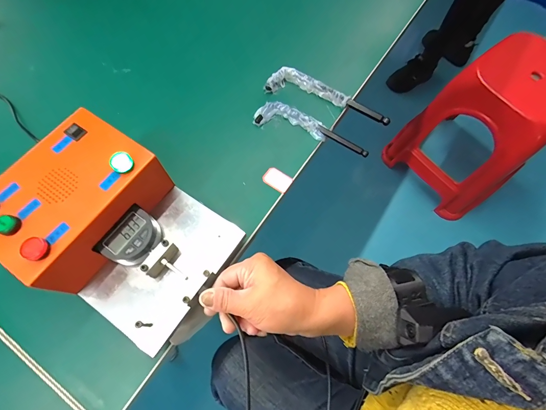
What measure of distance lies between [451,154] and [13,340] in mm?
1599

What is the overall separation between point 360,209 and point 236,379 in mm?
1138

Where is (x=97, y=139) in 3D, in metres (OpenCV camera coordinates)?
(-0.175, -0.065, 0.291)

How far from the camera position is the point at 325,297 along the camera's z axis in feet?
0.891

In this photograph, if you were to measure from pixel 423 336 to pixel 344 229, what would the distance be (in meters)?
1.269

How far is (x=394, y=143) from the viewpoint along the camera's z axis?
45.91 inches

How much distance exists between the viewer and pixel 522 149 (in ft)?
2.831

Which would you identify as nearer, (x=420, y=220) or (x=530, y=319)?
(x=530, y=319)

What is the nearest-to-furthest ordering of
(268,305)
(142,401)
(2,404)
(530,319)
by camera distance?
(530,319)
(268,305)
(2,404)
(142,401)

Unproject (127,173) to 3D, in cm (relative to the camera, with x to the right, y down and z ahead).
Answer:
(-13.9, -3.0, 27.8)

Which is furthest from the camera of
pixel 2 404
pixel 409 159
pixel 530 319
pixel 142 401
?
pixel 409 159

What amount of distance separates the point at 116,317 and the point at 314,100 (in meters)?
0.372

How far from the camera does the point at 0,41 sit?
472 mm

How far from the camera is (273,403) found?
393 mm

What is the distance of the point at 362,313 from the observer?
0.878 ft

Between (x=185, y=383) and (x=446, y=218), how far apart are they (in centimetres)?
113.6

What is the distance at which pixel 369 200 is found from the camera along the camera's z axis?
1375mm

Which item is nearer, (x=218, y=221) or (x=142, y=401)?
(x=218, y=221)

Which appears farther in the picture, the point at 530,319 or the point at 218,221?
the point at 218,221

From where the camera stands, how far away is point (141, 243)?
11.24 inches

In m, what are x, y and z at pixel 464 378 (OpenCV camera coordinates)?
(0.111, 0.100, 0.169)

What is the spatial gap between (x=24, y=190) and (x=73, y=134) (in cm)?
6.7

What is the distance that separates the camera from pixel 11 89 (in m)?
0.425
